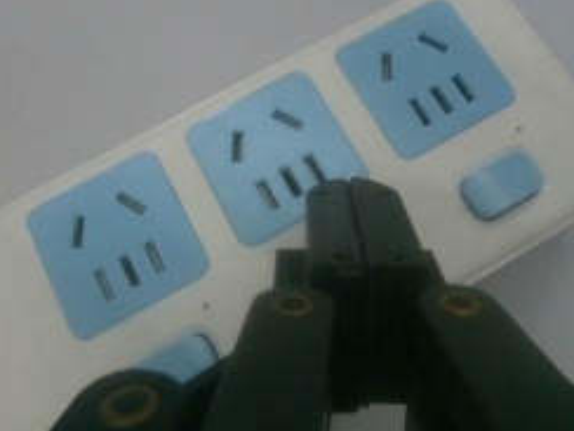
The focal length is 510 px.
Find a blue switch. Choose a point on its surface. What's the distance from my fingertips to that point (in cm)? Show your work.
Where the fingertips would meet: pixel (343, 215), depth ≈ 11.2 cm
Blue switch: pixel (499, 184), depth ≈ 11.7 cm
Ahead = object depth - fingertip depth = 11.7 - 11.2 = 0.5 cm
Right of the fingertips ≈ 3.6 cm
Down from the fingertips ≈ -0.7 cm
Straight-line distance = √(ahead² + right² + down²) = √(0.5² + 3.6² + (-0.7)²) = 3.7 cm
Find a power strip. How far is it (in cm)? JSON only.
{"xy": [429, 102], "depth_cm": 12.4}
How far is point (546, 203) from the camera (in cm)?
11.7
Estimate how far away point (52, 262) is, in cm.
11.6
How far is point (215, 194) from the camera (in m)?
0.119
